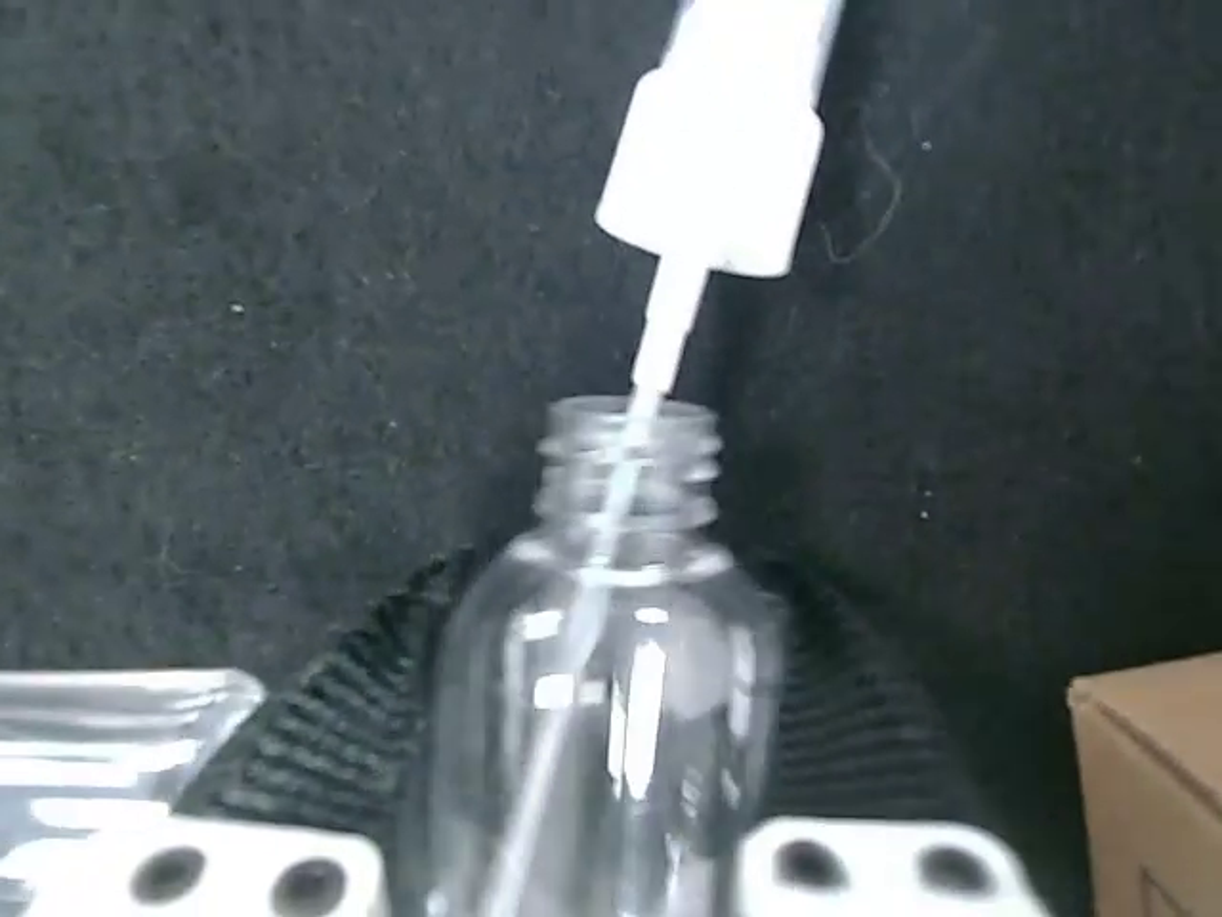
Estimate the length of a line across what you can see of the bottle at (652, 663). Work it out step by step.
Physical span ~ 4.3 cm
Opposite edges: (441, 652), (782, 670)
Apparent span = sqrt((782 - 441)**2 + (670 - 652)**2) = 341 px
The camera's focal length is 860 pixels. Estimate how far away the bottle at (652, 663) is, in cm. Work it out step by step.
Distance = focal length * physical span / apparent span = 860 * 4.3 / 341 = 10.8 cm
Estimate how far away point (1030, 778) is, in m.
0.14
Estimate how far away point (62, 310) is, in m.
0.12
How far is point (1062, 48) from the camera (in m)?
0.11
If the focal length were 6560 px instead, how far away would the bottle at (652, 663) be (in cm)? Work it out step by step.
Distance = focal length * physical span / apparent span = 6560 * 4.3 / 341 = 82.7 cm
